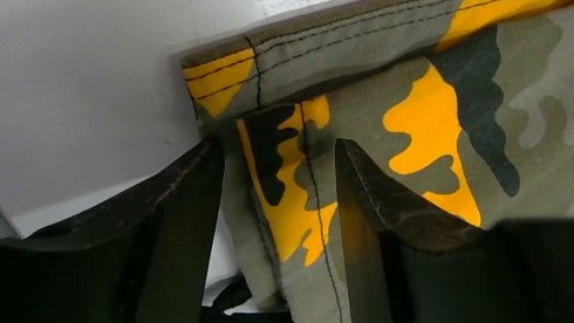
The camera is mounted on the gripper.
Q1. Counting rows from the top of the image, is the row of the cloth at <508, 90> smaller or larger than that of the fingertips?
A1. Smaller.

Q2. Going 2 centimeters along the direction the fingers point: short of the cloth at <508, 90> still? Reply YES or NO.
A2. YES.

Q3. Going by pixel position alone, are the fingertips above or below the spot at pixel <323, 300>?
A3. Above.

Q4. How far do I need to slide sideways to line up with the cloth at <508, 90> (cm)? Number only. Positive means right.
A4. +9.0

